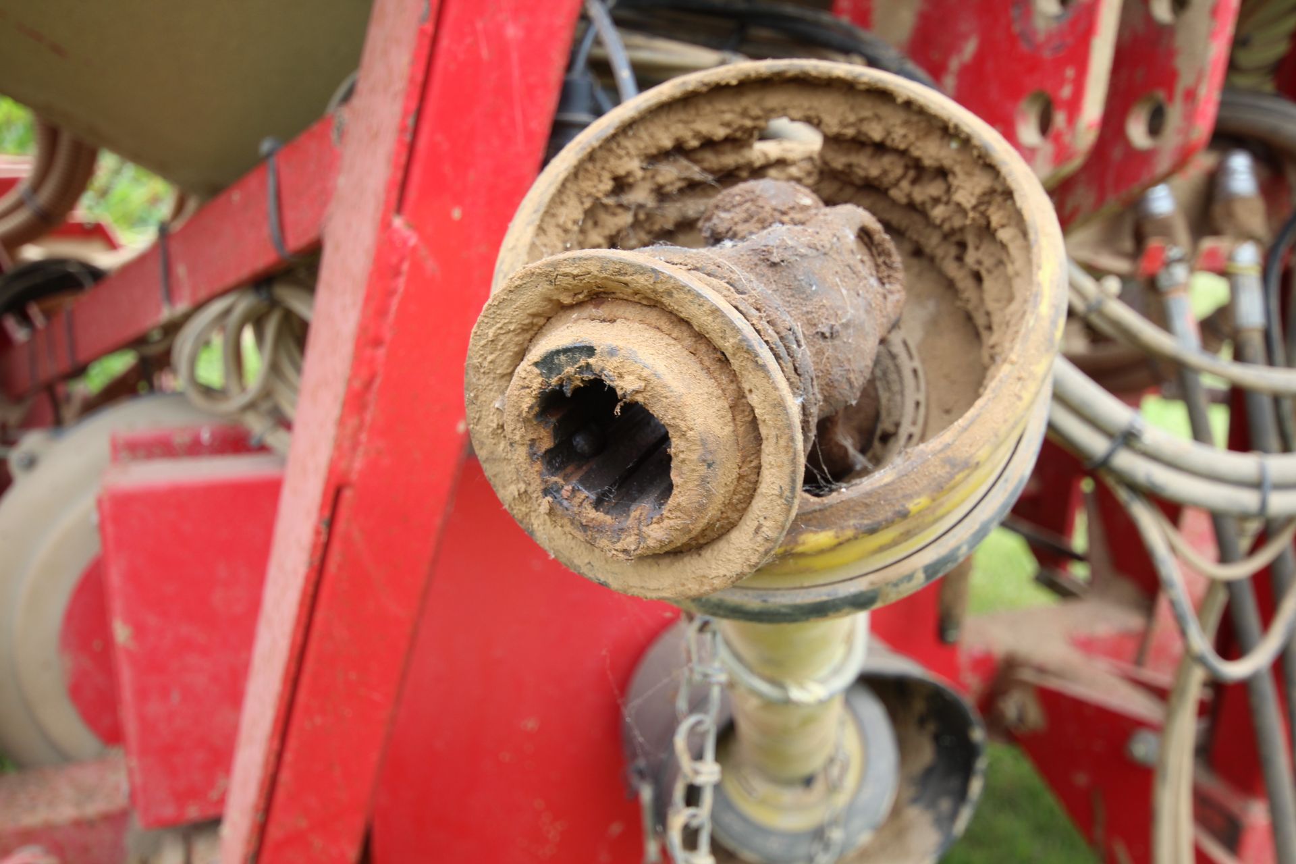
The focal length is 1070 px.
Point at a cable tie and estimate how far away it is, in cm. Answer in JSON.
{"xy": [274, 197], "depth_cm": 60.1}
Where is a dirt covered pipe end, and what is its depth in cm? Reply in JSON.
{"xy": [680, 386], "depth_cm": 30.3}
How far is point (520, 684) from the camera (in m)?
0.632
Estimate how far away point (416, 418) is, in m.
0.506
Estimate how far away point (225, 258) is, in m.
0.668
